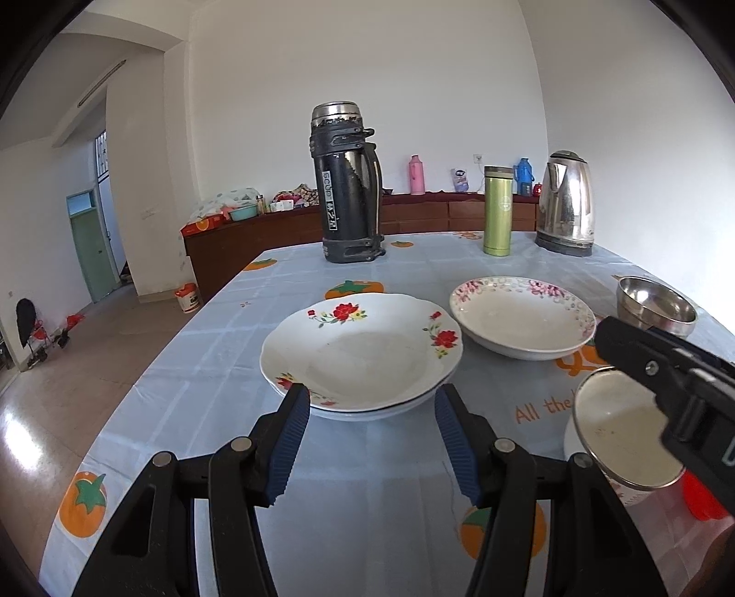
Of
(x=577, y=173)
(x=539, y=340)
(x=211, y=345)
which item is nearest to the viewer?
(x=539, y=340)

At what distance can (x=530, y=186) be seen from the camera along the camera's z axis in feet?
7.01

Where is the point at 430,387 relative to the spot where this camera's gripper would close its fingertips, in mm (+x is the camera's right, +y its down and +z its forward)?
(41, 14, 56)

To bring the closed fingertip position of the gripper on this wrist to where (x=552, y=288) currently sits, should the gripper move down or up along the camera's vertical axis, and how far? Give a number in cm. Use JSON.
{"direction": "up", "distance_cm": 7.2}

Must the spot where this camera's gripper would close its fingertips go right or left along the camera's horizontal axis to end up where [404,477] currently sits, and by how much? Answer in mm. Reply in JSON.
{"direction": "right", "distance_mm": 22}

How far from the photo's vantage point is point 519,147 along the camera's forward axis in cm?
207.4

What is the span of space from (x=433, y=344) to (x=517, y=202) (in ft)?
7.66

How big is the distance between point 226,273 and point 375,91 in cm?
215.8

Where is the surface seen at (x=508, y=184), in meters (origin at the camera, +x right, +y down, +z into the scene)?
(0.273, -0.262, 0.468)

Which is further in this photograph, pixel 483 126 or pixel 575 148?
pixel 483 126

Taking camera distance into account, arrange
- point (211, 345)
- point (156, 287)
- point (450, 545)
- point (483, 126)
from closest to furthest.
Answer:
point (450, 545) → point (211, 345) → point (483, 126) → point (156, 287)

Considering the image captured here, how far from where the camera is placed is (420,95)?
1.93 meters

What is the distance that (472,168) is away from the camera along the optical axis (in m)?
2.23

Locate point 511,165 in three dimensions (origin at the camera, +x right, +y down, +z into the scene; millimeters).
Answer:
(1353, -1445, 2177)

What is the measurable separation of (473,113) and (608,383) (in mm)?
2754

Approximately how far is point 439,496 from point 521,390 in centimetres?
12.0

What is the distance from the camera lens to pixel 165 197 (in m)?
2.35

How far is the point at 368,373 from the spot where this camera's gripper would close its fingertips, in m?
0.12

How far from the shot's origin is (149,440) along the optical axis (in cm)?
18.5

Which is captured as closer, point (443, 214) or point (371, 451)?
point (371, 451)

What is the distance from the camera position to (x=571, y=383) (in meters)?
0.20

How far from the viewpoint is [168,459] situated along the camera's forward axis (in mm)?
61

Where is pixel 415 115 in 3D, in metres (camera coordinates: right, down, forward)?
(0.398, -1.789, 2.036)

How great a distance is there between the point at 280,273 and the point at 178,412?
14.94 inches

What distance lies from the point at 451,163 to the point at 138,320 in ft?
12.28

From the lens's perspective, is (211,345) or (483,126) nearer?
(211,345)

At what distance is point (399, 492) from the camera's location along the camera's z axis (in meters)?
0.15
